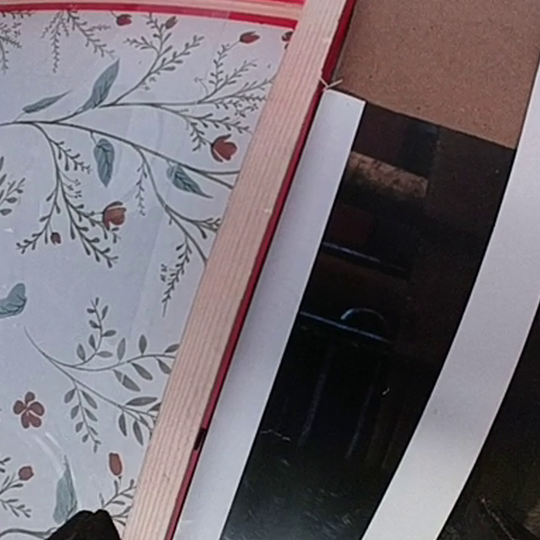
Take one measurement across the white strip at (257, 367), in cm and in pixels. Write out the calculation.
True span ≈ 1.5 cm
Opposite edges: (234, 359), (275, 373)
Span in the image = √((275 - 234)² + (373 - 359)²) = 43 px
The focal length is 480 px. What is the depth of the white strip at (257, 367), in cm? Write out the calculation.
Depth = focal length × true span / span in the image = 480 × 1.5 / 43 = 16.7 cm
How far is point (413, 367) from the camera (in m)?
0.158
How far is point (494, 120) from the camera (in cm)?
16.3
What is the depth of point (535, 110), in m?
0.161
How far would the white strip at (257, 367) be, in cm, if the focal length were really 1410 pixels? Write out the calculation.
Depth = focal length × true span / span in the image = 1410 × 1.5 / 43 = 49.2 cm
